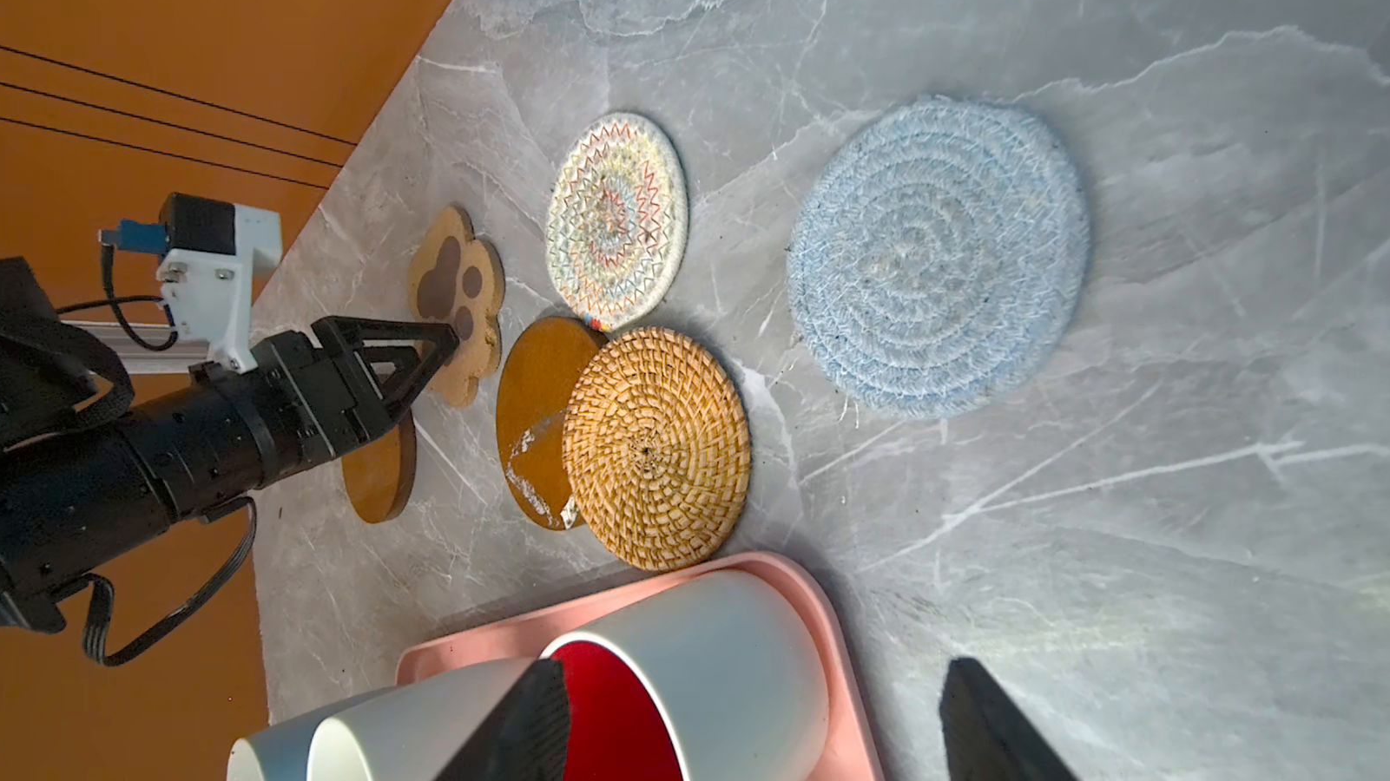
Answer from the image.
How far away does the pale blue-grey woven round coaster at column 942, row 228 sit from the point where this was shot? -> 8.0 inches
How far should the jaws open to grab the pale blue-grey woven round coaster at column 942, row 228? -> 4.1 inches
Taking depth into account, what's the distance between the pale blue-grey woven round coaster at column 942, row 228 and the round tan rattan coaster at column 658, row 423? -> 5.9 inches
